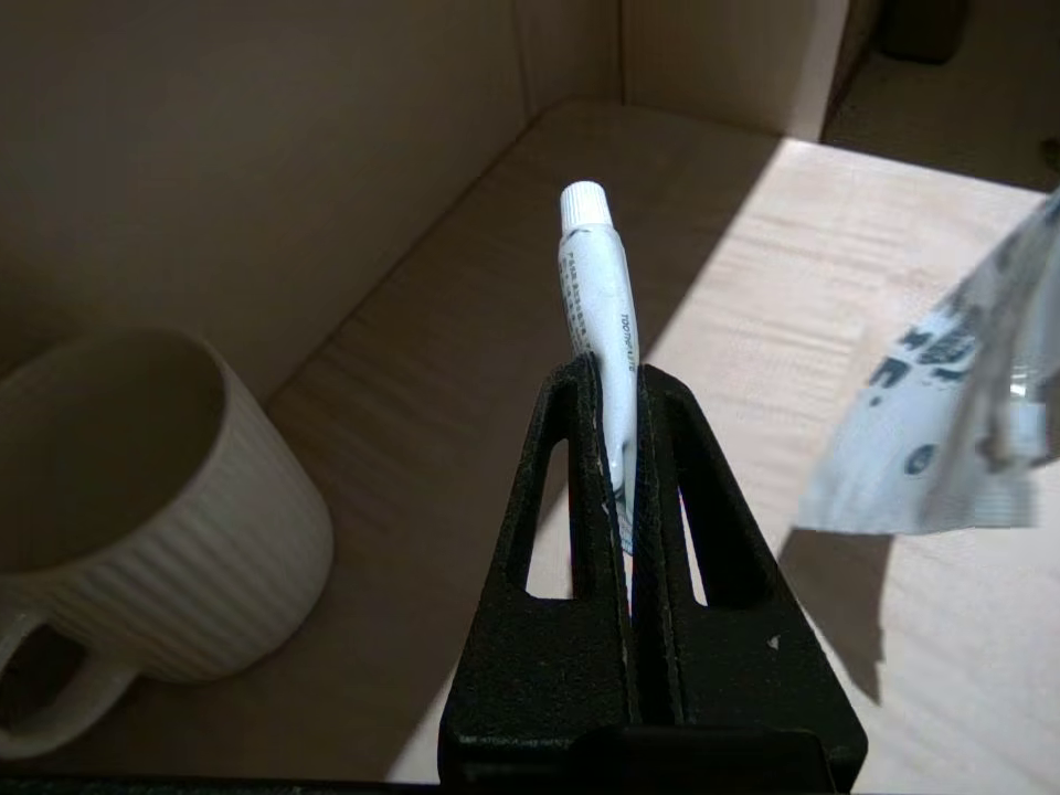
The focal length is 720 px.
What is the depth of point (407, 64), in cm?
34.0
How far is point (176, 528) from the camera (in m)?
0.20
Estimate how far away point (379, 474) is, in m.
0.30
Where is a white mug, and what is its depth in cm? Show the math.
Location: (122, 506)
Endpoints: (27, 366), (159, 678)
Span in pixels = √((159 − 27)² + (678 − 366)²) = 339 px
Physical span ≈ 11.0 cm
Depth = focal length × physical span / span in pixels = 720 × 11.0 / 339 = 23.4 cm
